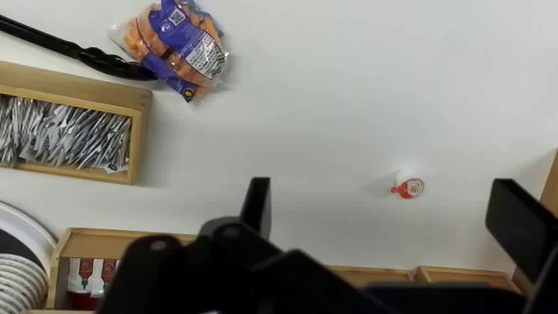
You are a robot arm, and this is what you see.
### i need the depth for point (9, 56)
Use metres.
0.447 metres

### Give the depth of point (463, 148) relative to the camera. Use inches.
21.3 inches

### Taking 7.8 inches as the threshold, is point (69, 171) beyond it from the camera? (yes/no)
yes

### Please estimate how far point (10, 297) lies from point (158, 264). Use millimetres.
504 millimetres

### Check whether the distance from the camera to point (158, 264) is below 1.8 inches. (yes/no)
no

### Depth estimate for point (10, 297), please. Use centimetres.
49.5 centimetres

